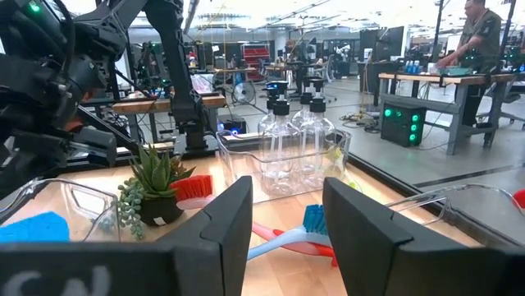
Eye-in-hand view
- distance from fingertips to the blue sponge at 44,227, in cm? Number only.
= 35.7
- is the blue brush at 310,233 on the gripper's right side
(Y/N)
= Y.
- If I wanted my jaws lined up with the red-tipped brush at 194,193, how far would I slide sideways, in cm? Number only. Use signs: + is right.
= -11.0
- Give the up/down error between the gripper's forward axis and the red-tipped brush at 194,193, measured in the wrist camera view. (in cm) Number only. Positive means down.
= 14.7
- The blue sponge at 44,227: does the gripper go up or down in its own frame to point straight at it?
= down
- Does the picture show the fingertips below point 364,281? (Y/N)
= N.
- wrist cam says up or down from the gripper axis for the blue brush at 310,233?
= down
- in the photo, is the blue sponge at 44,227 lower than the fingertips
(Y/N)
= Y.
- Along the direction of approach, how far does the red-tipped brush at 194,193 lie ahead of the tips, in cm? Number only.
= 24.9
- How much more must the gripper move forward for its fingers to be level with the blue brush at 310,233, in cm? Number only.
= 18.1
